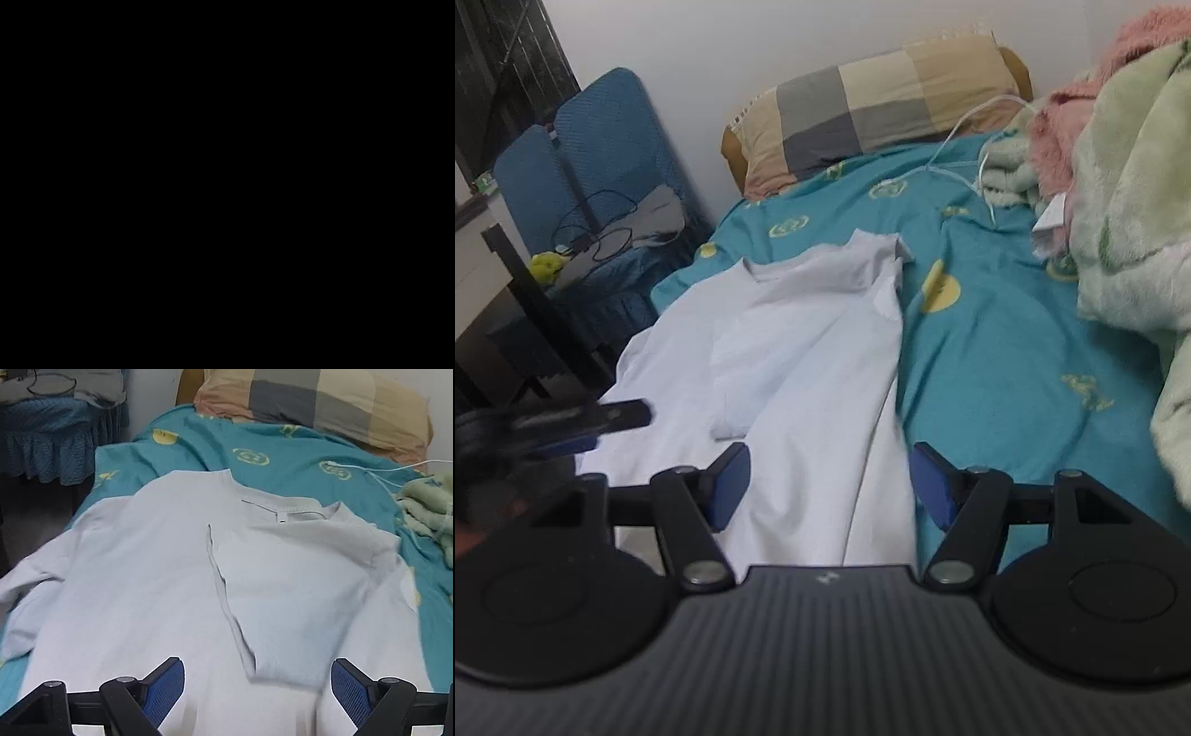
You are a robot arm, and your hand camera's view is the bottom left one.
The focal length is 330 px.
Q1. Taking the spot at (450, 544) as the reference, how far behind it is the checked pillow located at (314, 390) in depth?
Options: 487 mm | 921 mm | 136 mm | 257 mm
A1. 257 mm

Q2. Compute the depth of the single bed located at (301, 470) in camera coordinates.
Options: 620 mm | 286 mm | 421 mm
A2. 620 mm

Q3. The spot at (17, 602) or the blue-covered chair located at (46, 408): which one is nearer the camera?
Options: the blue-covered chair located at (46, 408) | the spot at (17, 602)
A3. the spot at (17, 602)

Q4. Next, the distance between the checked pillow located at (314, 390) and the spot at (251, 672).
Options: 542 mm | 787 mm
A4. 787 mm

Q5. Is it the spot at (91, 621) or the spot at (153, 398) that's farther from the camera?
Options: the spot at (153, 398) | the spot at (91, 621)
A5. the spot at (153, 398)

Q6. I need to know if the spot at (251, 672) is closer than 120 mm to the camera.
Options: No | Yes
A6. No

